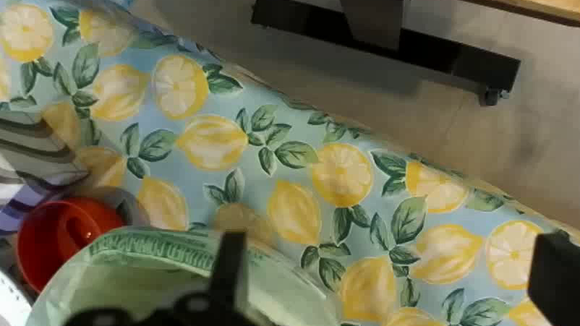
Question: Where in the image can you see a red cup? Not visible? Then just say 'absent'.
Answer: 51,235

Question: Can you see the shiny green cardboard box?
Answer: Nope

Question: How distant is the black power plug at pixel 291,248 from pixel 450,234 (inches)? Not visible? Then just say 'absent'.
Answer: absent

